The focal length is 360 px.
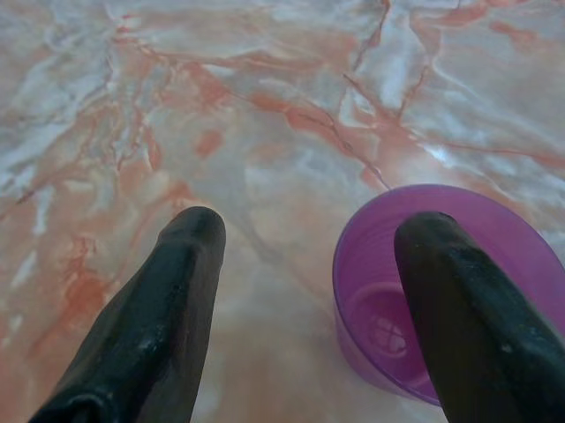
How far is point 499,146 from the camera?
0.24m

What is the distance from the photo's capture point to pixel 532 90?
0.27 meters

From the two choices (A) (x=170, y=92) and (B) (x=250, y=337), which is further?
(A) (x=170, y=92)

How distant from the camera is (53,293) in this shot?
20.1 cm

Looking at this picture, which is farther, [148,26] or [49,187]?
[148,26]

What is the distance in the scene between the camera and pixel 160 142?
0.26 m

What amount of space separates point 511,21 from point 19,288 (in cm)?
42.5

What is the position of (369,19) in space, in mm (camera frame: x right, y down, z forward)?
(77, -176, 325)

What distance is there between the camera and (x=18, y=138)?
26.6cm

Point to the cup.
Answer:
(380, 308)

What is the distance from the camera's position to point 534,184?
8.81 inches

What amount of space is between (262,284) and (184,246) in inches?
4.98

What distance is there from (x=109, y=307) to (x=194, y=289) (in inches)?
0.60

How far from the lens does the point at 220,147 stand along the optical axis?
0.25 meters

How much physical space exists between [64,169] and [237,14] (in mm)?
212

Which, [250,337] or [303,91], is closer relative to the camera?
[250,337]

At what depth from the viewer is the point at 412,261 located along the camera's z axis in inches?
3.63

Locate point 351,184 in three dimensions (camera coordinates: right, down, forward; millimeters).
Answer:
(43, -18, 230)
